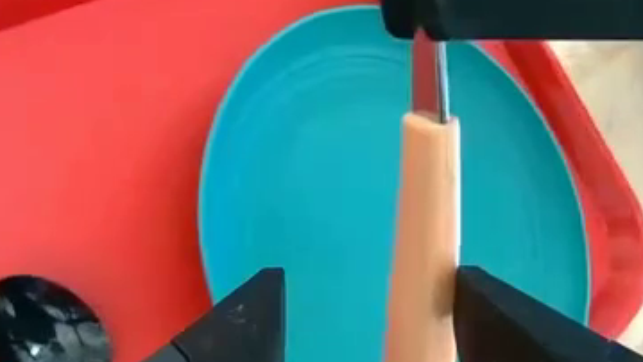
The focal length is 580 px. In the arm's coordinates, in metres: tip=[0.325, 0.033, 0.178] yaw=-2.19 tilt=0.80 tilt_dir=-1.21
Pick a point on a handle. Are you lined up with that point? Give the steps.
Handle: pixel (425, 233)
Going straight down, the gripper lands at: (371, 301)
Error right in the picture: about 0.003 m
Error up in the picture: about 0.011 m
Picture right, in the arm's axes = (cos(yaw), sin(yaw)) = (cos(-2.19), sin(-2.19)) = (-0.580, -0.814)
Picture up, in the arm's axes = (-sin(yaw), cos(yaw)) = (0.814, -0.580)
Move = error right * picture right + error up * picture up = 0.003 * (-0.580, -0.814) + 0.011 * (0.814, -0.580) = (0.007, -0.009) m
Goal = tip + move = (0.325, 0.033) + (0.007, -0.009) = (0.332, 0.024) m
Distance to move = sqrt(0.007^2 + (-0.009)^2) = 0.011 m
Lined up (within 0.02 m)? 0.011 < 0.02, so yes
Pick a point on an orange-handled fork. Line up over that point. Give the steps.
Orange-handled fork: pixel (421, 285)
Going straight down, the gripper lands at: (371, 301)
Error right in the picture: about 0.005 m
Error up in the picture: about 0.002 m
Picture right, in the arm's axes = (cos(yaw), sin(yaw)) = (cos(-2.19), sin(-2.19)) = (-0.580, -0.814)
Picture up, in the arm's axes = (-sin(yaw), cos(yaw)) = (0.814, -0.580)
Move = error right * picture right + error up * picture up = 0.005 * (-0.580, -0.814) + 0.002 * (0.814, -0.580) = (-0.001, -0.005) m
Goal = tip + move = (0.325, 0.033) + (-0.001, -0.005) = (0.324, 0.028) m
Distance to move = sqrt((-0.001)^2 + (-0.005)^2) = 0.005 m
Lined up to begin with (within 0.02 m)? 0.005 < 0.02, so yes
